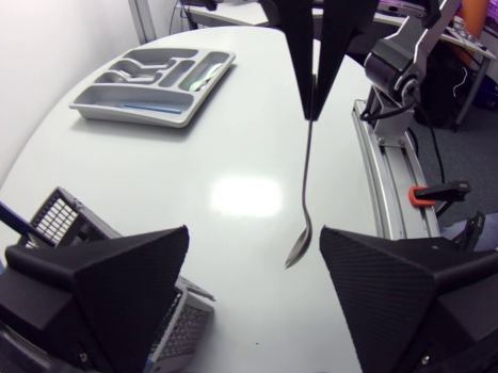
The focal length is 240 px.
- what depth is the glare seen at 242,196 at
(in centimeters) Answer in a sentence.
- From the viewpoint of this photo, the glare seen at 242,196 is 34.2cm away.
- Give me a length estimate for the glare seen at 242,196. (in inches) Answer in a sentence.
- From one end to the other, the glare seen at 242,196 is roughly 4.0in.
